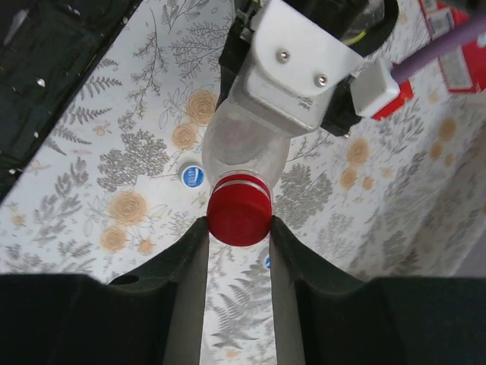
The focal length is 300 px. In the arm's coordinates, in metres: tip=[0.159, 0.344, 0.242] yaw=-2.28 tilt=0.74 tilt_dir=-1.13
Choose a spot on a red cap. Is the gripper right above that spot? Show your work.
Red cap: pixel (240, 215)
Where the gripper would land: (240, 224)
Error right in the image ≈ -0.004 m
Error up in the image ≈ 0.009 m
Image right, in the arm's axes = (cos(yaw), sin(yaw)) = (cos(-2.28), sin(-2.28)) = (-0.651, -0.759)
Image up, in the arm's axes = (-sin(yaw), cos(yaw)) = (0.759, -0.651)
Move = error right · image right + error up · image up = -0.004 · (-0.651, -0.759) + 0.009 · (0.759, -0.651) = (0.009, -0.003) m
Target = tip + move = (0.159, 0.344) + (0.009, -0.003) = (0.168, 0.341) m
Distance to move = √(0.009² + (-0.003)²) = 0.009 m
Lined up (within 0.02 m)? 0.009 < 0.02, so yes
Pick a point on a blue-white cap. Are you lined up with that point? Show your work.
Blue-white cap: pixel (194, 176)
Where the gripper would land: (240, 224)
Error right in the image ≈ 0.018 m (measured parallel to the ground, though from here the point appears left of the landing spot)
Error up in the image ≈ -0.012 m (measured parallel to the ground, though from here the point appears above the landing spot)
Image right, in the arm's axes = (cos(yaw), sin(yaw)) = (cos(-2.28), sin(-2.28)) = (-0.651, -0.759)
Image up, in the arm's axes = (-sin(yaw), cos(yaw)) = (0.759, -0.651)
Move = error right · image right + error up · image up = 0.018 · (-0.651, -0.759) + (-0.012) · (0.759, -0.651) = (-0.021, -0.006) m
Target = tip + move = (0.159, 0.344) + (-0.021, -0.006) = (0.138, 0.338) m
Distance to move = √((-0.021)² + (-0.006)²) = 0.022 m
Lined up (within 0.02 m)? 0.022 ≥ 0.02, so no
